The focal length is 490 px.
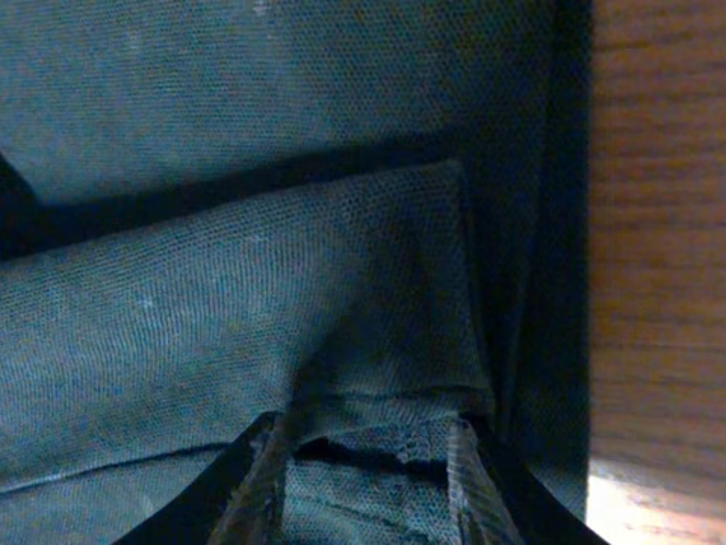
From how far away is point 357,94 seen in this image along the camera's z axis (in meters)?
0.084

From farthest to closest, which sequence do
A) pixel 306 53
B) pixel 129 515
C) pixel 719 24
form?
pixel 129 515 > pixel 306 53 > pixel 719 24

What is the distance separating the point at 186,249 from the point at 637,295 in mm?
78

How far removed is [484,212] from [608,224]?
1.9 cm

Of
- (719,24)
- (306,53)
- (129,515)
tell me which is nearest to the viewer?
(719,24)

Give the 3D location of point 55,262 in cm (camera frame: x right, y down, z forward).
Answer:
(-6.3, -0.2, 10.1)

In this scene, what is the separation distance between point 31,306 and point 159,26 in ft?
0.205

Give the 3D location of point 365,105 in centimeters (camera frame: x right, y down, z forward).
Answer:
(0.0, -2.9, 8.4)

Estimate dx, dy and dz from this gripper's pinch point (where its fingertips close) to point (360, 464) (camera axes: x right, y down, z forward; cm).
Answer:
(-0.1, 0.4, 0.4)

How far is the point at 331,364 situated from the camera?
0.305 ft

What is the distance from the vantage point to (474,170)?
0.081 meters

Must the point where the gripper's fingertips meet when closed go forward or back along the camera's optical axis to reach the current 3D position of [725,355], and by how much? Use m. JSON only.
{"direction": "back", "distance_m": 0.019}

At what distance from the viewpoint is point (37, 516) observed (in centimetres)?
12.3

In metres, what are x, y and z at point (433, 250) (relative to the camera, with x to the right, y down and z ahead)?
(0.012, -0.004, 0.082)

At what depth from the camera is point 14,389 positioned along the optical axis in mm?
107

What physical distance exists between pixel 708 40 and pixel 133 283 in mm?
101

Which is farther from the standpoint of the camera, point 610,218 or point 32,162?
point 32,162

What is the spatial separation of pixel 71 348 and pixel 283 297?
1.91 inches

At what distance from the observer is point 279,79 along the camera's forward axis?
8.9 centimetres

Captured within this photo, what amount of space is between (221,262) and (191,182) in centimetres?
2.5

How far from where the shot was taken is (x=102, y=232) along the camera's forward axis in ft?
0.383

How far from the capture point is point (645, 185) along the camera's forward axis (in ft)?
0.237

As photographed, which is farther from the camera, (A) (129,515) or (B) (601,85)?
(A) (129,515)

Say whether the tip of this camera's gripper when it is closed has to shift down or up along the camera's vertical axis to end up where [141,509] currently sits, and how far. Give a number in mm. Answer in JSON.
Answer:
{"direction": "down", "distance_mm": 21}

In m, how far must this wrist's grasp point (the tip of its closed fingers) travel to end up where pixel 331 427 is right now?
0.008

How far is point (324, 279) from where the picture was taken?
0.087 metres

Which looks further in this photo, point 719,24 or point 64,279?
point 64,279
